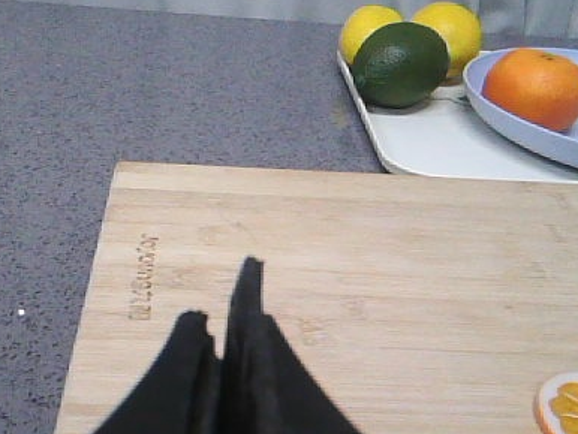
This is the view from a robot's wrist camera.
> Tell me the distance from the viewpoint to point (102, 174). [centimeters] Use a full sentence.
The estimated depth of point (102, 174) from the camera is 47.3 cm.
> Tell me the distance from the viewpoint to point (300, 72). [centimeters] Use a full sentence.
The estimated depth of point (300, 72) from the camera is 67.4 cm.
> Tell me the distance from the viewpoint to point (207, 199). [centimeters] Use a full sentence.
The estimated depth of point (207, 199) from the camera is 42.7 cm.
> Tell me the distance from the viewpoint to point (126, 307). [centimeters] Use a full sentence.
The estimated depth of point (126, 307) from the camera is 33.6 cm.
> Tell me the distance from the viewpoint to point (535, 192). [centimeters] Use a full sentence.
The estimated depth of point (535, 192) from the camera is 48.1 cm.
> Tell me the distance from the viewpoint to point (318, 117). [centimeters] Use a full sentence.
The estimated depth of point (318, 117) from the camera is 58.8 cm.
